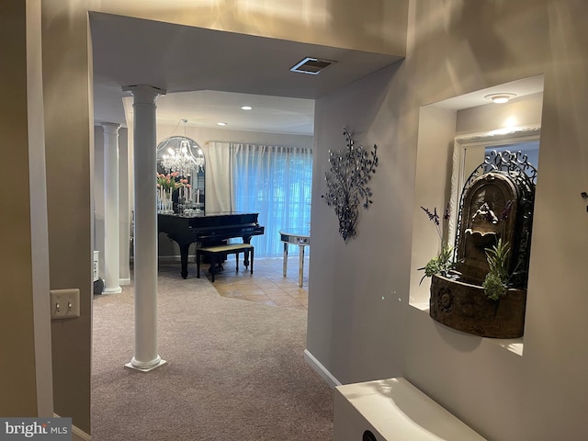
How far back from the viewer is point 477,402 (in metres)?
1.69

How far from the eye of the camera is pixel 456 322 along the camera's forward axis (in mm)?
1749

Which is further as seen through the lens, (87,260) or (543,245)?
(87,260)

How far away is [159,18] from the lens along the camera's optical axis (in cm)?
175

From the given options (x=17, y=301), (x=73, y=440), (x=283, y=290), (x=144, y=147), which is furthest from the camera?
(x=283, y=290)

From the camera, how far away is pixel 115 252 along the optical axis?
5.33 m

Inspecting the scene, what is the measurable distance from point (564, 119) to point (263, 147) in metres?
6.44

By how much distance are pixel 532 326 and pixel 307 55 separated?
1.59 m

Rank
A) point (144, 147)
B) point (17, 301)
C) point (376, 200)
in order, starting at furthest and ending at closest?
point (144, 147) → point (376, 200) → point (17, 301)

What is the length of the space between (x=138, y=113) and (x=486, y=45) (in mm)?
2427

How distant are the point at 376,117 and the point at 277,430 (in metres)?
1.97

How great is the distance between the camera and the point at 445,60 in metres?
1.89

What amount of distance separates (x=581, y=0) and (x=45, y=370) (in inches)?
72.4

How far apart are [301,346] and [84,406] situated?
2.20m

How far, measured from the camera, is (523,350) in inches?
58.2

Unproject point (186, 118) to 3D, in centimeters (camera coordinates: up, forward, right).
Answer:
(154, 620, -162)

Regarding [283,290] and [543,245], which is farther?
[283,290]

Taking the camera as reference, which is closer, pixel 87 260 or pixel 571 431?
pixel 571 431

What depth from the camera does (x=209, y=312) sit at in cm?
460

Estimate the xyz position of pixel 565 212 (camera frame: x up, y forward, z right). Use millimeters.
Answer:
(25, 1333, 875)

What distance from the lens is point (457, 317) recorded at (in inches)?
68.4

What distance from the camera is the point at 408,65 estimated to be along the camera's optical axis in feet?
7.06

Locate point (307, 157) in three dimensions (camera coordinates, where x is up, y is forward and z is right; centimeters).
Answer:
(120, 789, 25)
